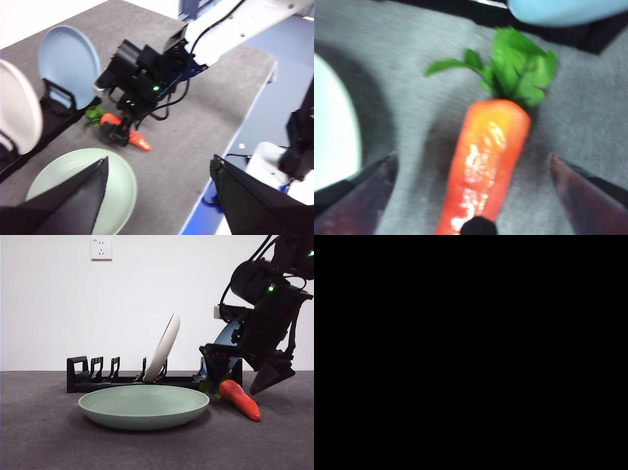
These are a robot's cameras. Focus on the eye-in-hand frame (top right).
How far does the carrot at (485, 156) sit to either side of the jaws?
0.2 inches right to line up with the carrot at (485, 156).
